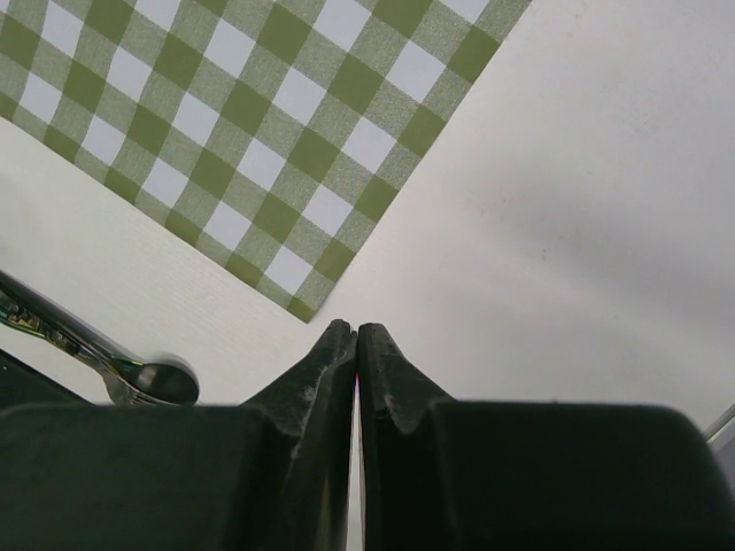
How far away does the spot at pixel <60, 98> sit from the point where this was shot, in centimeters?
29.2 cm
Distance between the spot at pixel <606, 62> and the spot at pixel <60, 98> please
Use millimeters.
332 mm
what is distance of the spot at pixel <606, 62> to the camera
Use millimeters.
232 mm
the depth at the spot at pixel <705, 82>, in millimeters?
226 mm
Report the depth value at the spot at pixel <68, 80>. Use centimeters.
28.7 cm
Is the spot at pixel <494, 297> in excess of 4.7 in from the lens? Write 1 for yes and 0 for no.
1
